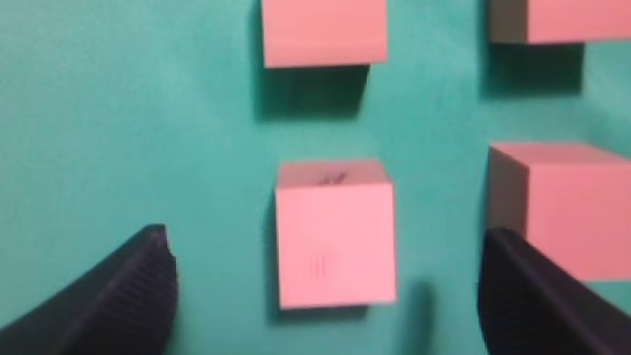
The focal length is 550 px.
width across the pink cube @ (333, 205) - 3.0 centimeters
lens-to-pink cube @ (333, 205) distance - 13.9 centimeters
